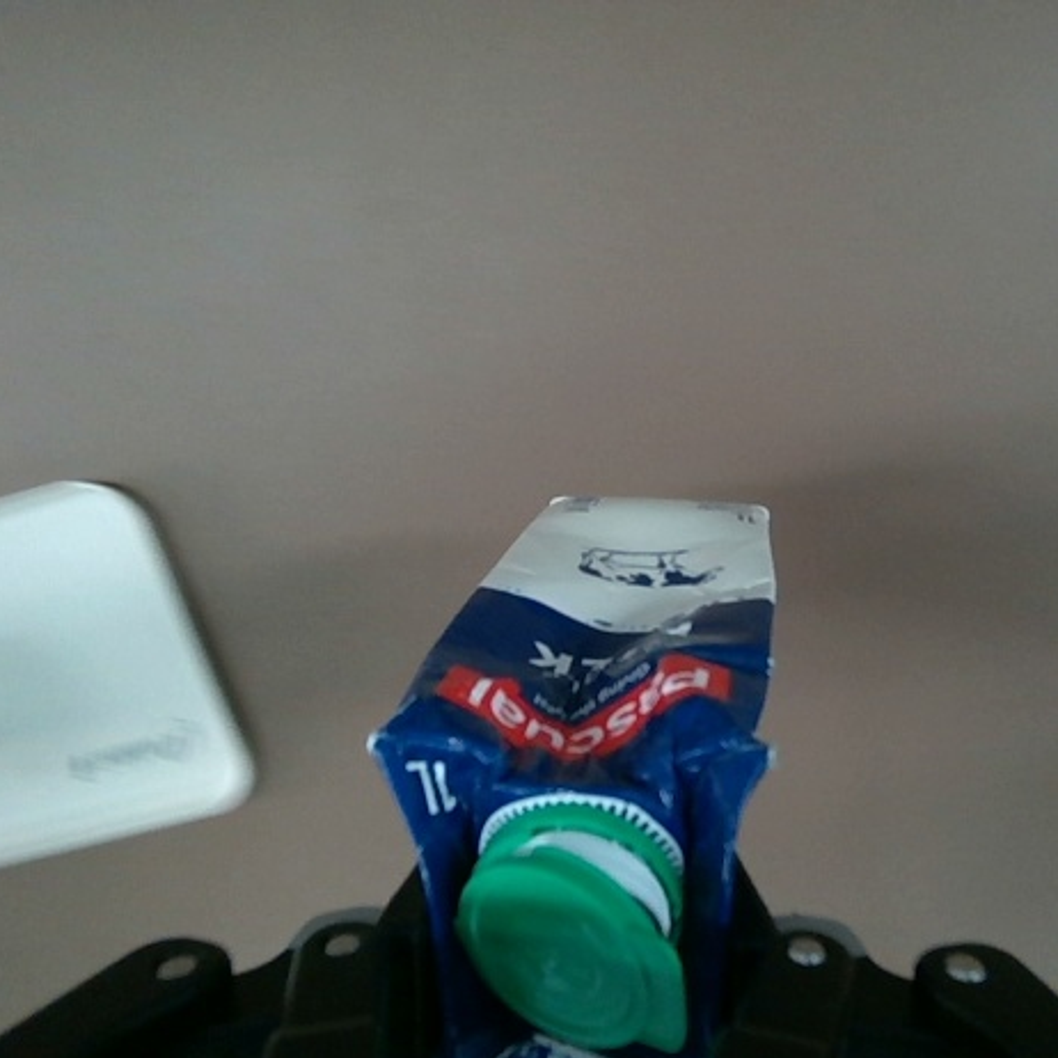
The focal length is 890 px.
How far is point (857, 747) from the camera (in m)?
0.559
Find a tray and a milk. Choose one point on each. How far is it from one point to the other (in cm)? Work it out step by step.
Tray: at (49, 688), depth ≈ 55.1 cm
Milk: at (587, 756), depth ≈ 11.4 cm
Gap across the image ≈ 37.4 cm
Depth gap = 55.1 - 11.4 = 43.7 cm
Total distance = √(gap across the image² + depth gap²) = √(37.4² + 43.7²) = 57.5 cm
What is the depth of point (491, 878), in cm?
10.7
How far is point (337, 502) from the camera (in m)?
0.519
